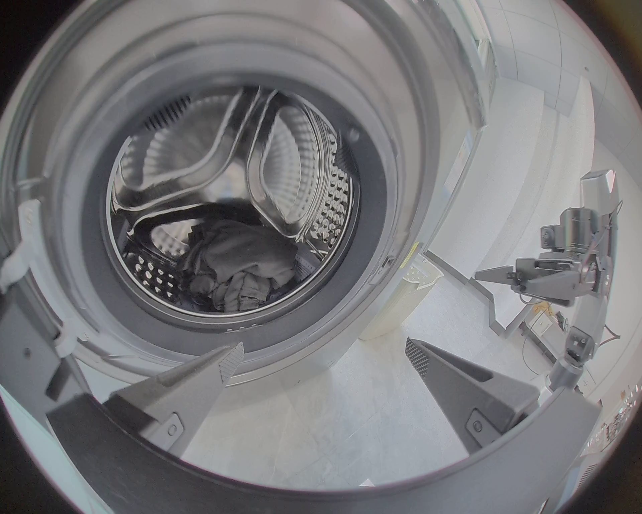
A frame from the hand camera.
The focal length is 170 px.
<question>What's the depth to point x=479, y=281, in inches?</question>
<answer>About 69.5 in</answer>
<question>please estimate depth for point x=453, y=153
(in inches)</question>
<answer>About 7.0 in</answer>
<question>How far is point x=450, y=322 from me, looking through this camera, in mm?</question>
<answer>About 1012 mm</answer>
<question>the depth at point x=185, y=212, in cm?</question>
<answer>About 29.7 cm</answer>
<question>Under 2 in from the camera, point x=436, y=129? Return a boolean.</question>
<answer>False</answer>
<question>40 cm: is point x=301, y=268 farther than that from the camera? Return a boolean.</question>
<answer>False</answer>
